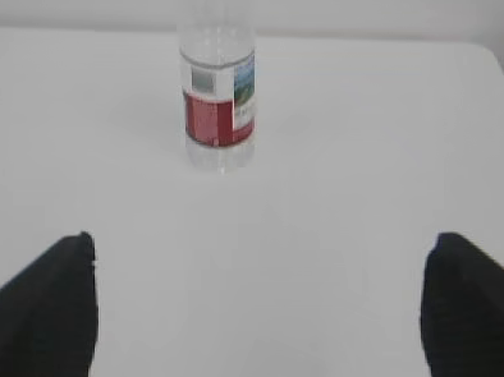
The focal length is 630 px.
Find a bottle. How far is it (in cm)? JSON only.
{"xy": [216, 38], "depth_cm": 47.5}
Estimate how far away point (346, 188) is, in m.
0.554
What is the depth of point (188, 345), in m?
0.432
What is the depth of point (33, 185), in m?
0.541
